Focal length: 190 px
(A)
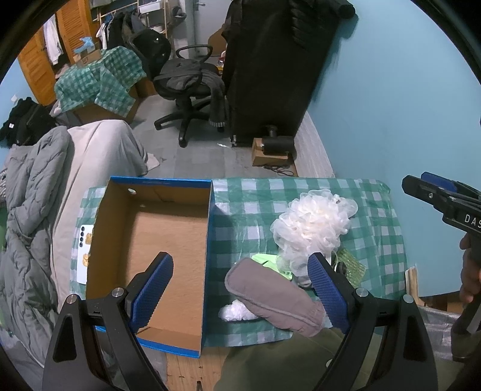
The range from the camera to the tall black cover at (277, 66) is 74.6 cm.
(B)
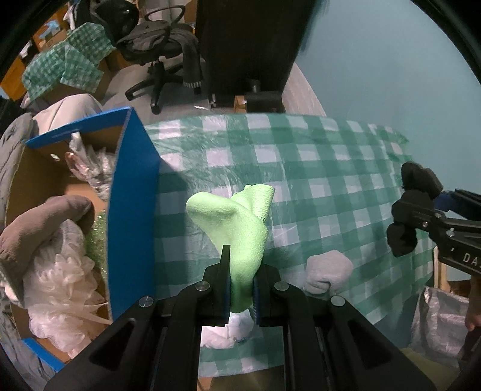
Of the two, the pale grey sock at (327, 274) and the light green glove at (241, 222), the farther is the pale grey sock.
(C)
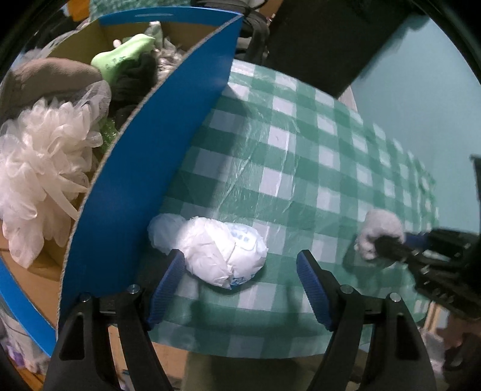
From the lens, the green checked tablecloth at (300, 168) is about 19.8 cm away.
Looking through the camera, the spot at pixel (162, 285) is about 7.4 cm away.
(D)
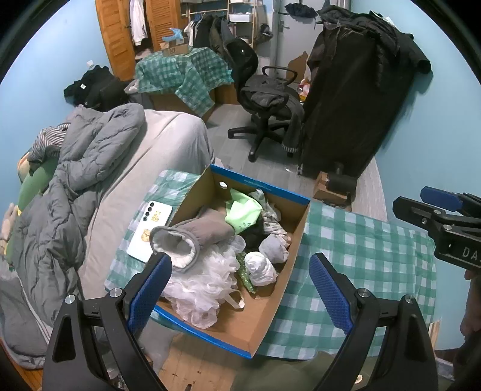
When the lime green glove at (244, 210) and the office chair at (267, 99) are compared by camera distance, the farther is the office chair.
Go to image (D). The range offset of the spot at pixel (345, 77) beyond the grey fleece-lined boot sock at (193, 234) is 39.1 cm.
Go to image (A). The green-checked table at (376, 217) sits 44.3 cm from the camera.
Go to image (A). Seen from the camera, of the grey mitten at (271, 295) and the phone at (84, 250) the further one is the phone.
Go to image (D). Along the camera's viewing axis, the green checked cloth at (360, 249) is 39.4 cm out.
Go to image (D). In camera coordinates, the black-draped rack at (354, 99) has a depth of 71.6 cm.
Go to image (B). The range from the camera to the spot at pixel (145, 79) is 118.0 cm.
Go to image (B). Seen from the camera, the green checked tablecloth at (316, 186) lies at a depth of 25.7 cm.
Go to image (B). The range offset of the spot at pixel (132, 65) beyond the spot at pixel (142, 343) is 119.5 cm.
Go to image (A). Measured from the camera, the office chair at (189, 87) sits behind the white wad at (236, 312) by 63.2 cm.
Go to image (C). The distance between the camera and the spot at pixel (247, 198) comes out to 17.8 cm.
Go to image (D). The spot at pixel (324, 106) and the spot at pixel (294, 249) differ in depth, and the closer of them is the spot at pixel (294, 249).
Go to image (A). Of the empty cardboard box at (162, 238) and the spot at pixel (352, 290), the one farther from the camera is the empty cardboard box at (162, 238).
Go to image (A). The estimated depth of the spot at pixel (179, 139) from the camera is 129.9 cm.
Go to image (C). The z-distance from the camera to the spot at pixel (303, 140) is 20.9 cm.
